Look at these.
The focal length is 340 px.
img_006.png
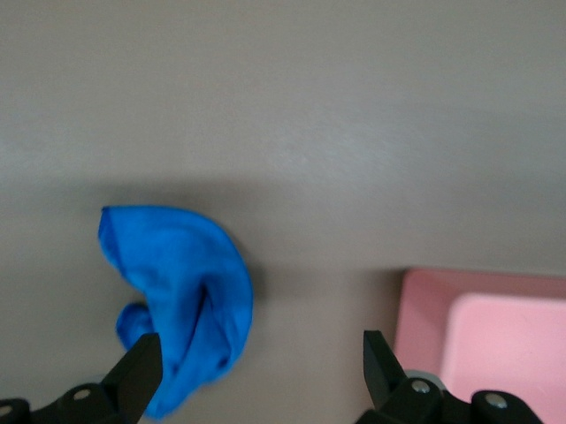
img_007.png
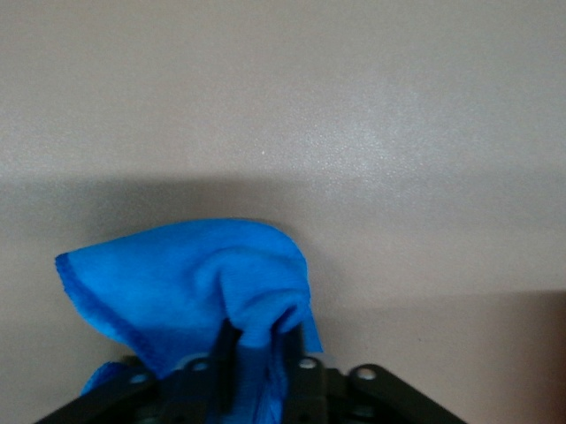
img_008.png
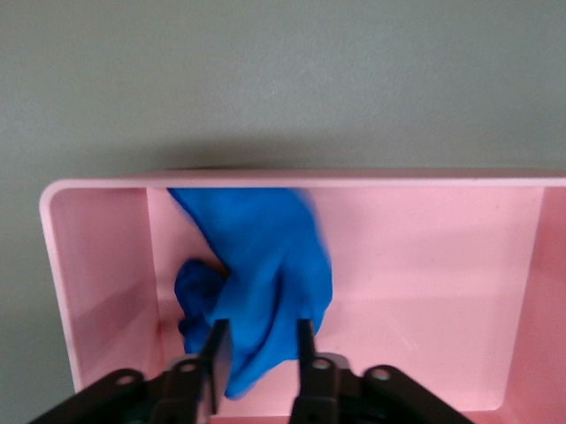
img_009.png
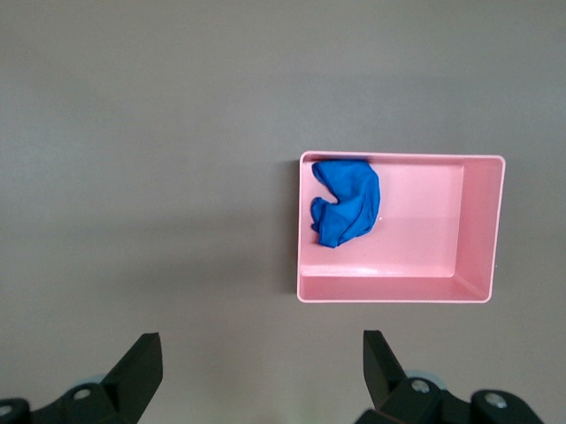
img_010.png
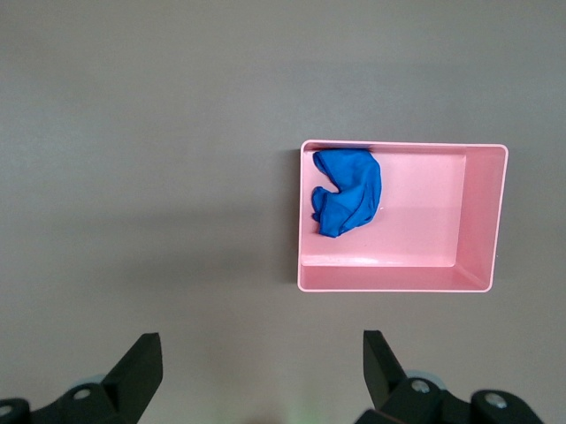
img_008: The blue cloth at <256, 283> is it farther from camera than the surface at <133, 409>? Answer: Yes.
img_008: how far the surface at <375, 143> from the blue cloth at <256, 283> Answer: It's about 12.8 centimetres.
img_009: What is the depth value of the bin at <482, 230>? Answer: 58.0 centimetres from the camera.
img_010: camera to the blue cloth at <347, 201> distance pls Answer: Close to 58.5 centimetres.
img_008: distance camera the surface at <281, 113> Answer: I'd estimate 23.8 centimetres.
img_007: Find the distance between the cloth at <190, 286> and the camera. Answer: The depth is 14.5 centimetres.
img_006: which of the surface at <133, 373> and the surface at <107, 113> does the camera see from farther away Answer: The more distant is the surface at <107, 113>.
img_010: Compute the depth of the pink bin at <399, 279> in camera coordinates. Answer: It's about 60.4 centimetres away.
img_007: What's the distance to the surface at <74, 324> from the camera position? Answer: About 16.6 centimetres.
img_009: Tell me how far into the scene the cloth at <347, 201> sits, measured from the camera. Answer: Close to 59.2 centimetres.
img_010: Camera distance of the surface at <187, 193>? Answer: Looks like 62.6 centimetres.
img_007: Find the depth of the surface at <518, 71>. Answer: 16.5 centimetres from the camera.
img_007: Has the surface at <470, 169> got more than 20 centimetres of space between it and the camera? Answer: No.
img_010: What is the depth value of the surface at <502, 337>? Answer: 68.7 centimetres from the camera.
